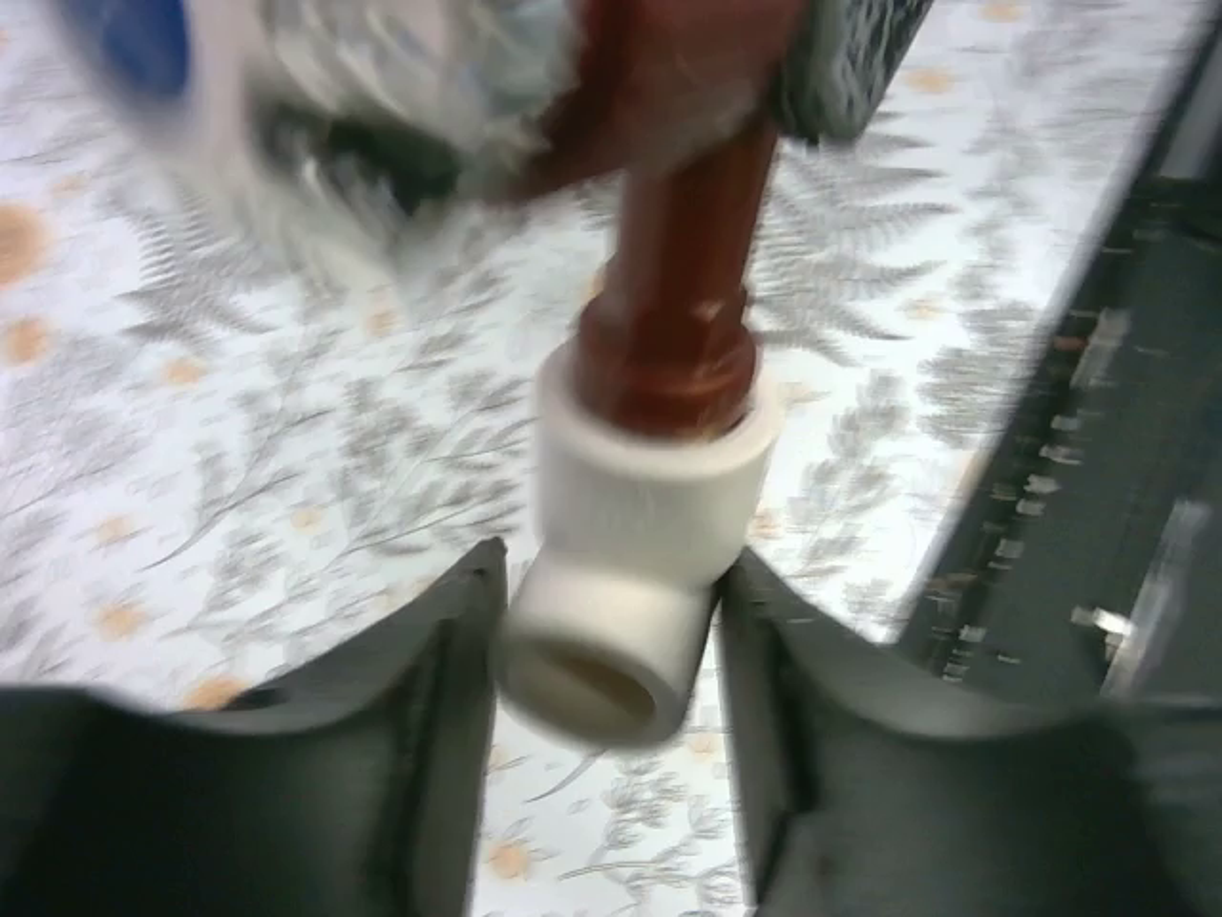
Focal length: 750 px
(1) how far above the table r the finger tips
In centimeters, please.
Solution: The tips are 18.3 centimeters up.
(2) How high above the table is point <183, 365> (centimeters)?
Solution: It's 0.0 centimeters up.
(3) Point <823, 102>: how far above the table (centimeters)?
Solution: It's 27.1 centimeters up.
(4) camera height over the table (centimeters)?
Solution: It's 33.3 centimeters up.
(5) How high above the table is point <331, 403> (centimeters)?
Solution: It's 0.0 centimeters up.
